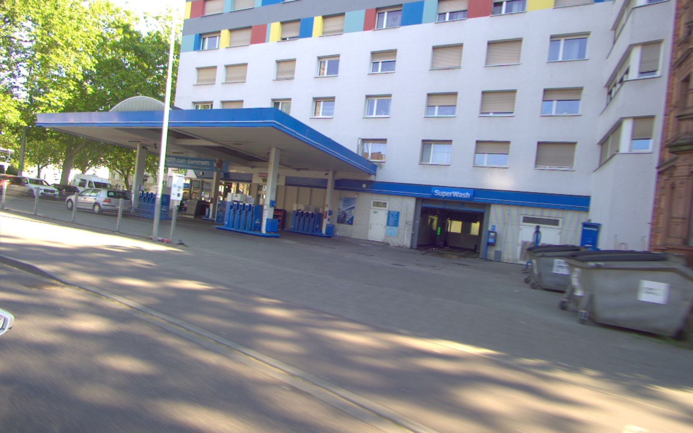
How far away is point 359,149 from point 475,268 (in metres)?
9.98

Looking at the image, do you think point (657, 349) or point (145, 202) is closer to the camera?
point (657, 349)

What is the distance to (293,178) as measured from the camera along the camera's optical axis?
25.7 m

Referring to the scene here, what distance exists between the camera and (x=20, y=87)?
123 feet

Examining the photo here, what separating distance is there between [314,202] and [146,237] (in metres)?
14.9

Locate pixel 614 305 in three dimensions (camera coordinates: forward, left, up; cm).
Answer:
(632, -473, -135)

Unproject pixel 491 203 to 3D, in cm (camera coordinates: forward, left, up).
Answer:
(2035, -819, 125)

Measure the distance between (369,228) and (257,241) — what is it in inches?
372

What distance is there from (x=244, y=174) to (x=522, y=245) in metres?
20.0

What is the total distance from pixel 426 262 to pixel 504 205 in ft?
23.6

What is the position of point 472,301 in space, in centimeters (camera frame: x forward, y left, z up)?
(742, -260, -151)

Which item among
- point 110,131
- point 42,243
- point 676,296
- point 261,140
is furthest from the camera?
point 110,131

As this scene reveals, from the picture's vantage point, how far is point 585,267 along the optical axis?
6.69m

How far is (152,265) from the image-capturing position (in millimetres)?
7425

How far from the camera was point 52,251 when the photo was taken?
746 centimetres

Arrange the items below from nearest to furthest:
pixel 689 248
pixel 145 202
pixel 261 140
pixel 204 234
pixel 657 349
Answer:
pixel 657 349, pixel 689 248, pixel 204 234, pixel 261 140, pixel 145 202

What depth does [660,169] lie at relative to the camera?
1321 cm

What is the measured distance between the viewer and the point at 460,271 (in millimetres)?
13950

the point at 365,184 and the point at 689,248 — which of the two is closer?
the point at 689,248

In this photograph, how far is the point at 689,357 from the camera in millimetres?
5291

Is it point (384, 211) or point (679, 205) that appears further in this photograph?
point (384, 211)

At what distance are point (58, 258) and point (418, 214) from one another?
18532 millimetres

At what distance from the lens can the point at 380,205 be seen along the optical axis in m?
23.1
